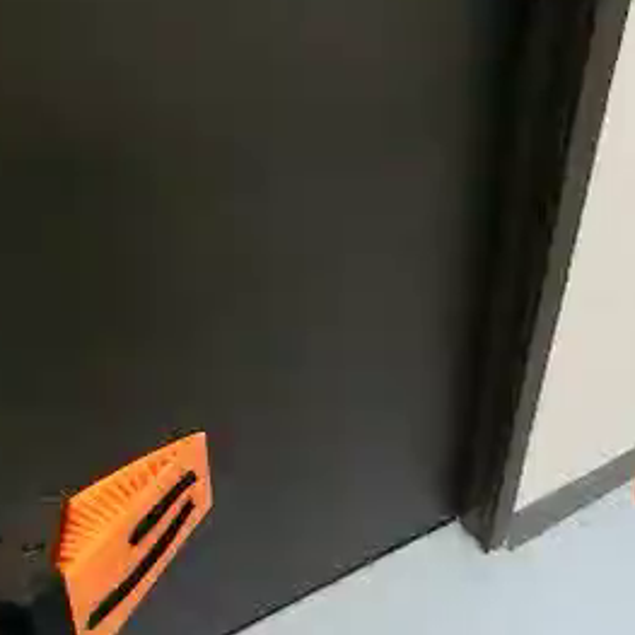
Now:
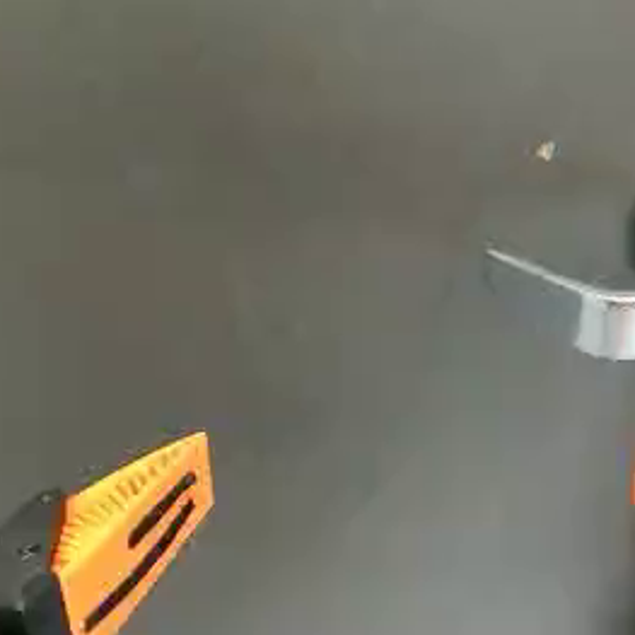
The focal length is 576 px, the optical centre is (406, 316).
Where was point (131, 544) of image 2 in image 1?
on the gripper
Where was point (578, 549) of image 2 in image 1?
[423, 124]
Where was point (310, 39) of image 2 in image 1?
out of view
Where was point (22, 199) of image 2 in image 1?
out of view
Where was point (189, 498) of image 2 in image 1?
on the gripper
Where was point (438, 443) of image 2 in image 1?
out of view
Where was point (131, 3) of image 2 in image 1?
out of view
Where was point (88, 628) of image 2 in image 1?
on the gripper
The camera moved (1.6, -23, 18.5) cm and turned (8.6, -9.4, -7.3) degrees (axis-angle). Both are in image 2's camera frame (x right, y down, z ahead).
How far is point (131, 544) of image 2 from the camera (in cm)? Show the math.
In image 1: it moves with the camera, so can't triangulate
Depth by eye ~ 14.5 cm
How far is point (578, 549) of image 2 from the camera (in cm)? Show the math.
In image 1: (423, 124)
Lens distortion: small
Without the rotation = (423, 124) rotated by (-8.6, 9.4, 7.3) degrees = (535, 223)
Disparity in y = 223 - 549 = -326 px
Pixels from centre = 223 - 316 = -93 px
Depth = (focal length * move down - pixels from centre * move ahead) / disparity = (576 * (-23) - (-93) * 18.5) / (-326) = (-13248 - (-1720.5)) / (-326) = -11527.5 / (-326) = 35.4 cm
